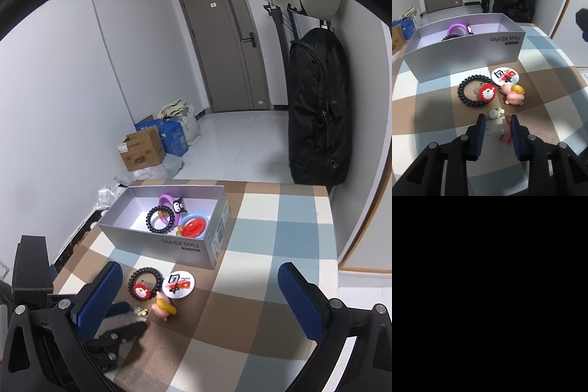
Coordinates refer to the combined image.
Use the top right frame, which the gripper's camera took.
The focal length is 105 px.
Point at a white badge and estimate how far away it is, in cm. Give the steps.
Location: (505, 77)
Endpoints: (491, 78), (518, 74)
Apparent size = √((518 - 491)² + (78 - 74)²) = 27 px
Actual size ≈ 4.3 cm
Depth = focal length · actual size / apparent size = 105 · 4.3 / 27 = 16.7 cm
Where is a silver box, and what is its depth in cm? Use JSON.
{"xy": [462, 52], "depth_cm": 13.0}
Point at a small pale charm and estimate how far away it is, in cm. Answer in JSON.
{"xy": [496, 113], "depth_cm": 12.2}
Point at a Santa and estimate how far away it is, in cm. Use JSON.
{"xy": [487, 93], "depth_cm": 12.4}
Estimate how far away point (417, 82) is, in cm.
14.0
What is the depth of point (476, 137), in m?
0.078
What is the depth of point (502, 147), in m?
0.109
